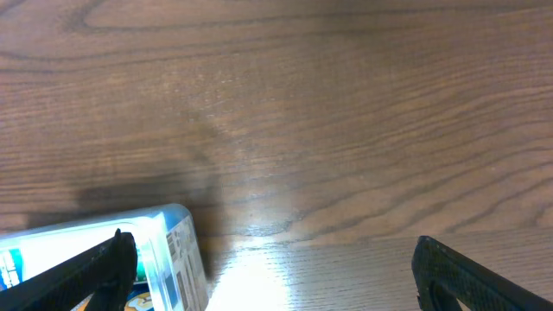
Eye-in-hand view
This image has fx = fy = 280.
1. What's the straight distance from pixel (402, 29) over to pixel (86, 142) (centimetres)? Leave out the unit.
31.9
2. Work out which of pixel (86, 142) and pixel (93, 257) is closer to the camera.
pixel (93, 257)
3. Say the depth of pixel (435, 43). Use centimetres. Leave out the unit.
24.4
4. How far is pixel (462, 251) from where the picture was taken (centimetres)? Leave out the unit.
25.3
5. How far off is pixel (174, 134) from pixel (321, 141) (centimetres)? Leave out the unit.
14.2
6. What's the range from the camera to pixel (321, 141) (centimetres)? Leave out the unit.
25.9
